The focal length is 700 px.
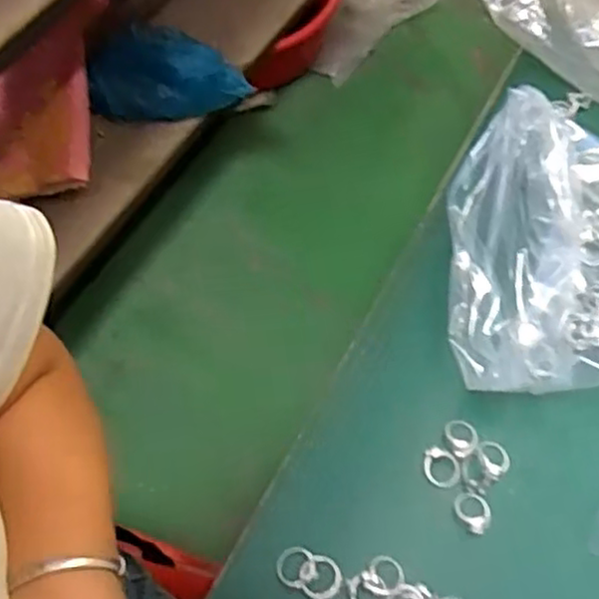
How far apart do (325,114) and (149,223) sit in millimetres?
456

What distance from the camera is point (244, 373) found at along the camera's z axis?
4.185 ft

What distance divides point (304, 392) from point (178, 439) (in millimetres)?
232

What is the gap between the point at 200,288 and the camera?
1.325 m

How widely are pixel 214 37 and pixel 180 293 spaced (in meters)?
0.478

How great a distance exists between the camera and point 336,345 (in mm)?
1298

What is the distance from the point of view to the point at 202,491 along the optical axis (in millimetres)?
1124

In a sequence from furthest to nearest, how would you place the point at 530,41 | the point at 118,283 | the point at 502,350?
the point at 118,283 > the point at 530,41 > the point at 502,350

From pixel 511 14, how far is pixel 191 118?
74.5 cm

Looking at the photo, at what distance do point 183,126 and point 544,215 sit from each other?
0.903 metres

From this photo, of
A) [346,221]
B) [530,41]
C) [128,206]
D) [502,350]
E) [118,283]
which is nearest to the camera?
[502,350]

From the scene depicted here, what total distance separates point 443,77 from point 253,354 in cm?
75.8

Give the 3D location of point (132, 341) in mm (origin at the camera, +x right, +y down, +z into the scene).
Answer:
(-297, 73, 1260)

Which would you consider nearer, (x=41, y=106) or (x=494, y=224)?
(x=494, y=224)

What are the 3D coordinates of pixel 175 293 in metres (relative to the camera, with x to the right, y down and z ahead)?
(-0.228, -0.013, 1.310)

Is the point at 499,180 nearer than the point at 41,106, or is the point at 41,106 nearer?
the point at 499,180

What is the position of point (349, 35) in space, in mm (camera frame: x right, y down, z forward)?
(109, -576, 1511)

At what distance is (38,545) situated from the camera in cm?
32.7

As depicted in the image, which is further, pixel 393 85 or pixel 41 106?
pixel 393 85

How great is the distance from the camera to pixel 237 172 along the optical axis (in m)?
1.393

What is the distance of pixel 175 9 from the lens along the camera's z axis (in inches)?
51.71

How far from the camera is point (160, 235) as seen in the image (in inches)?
51.99

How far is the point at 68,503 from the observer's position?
33.9cm
